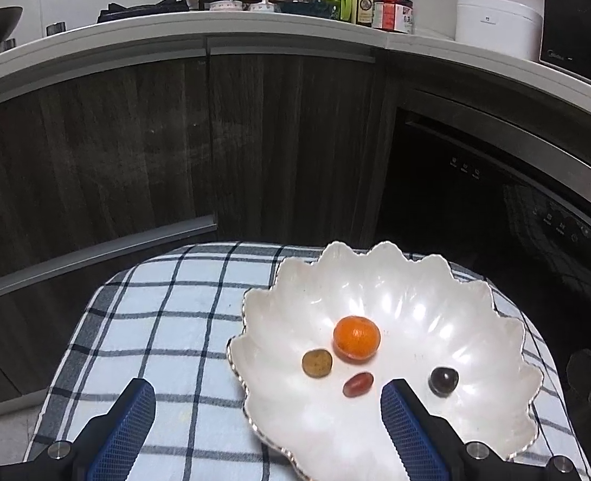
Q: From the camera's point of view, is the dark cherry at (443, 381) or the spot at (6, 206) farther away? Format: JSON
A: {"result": "spot at (6, 206)"}
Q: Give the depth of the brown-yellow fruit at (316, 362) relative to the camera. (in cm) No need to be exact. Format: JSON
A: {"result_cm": 29}
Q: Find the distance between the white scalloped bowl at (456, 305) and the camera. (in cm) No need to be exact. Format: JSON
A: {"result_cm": 34}
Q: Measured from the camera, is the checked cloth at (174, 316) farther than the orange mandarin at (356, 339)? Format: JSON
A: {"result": true}
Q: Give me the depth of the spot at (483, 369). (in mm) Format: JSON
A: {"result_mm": 286}
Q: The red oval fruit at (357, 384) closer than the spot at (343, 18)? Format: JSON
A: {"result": true}
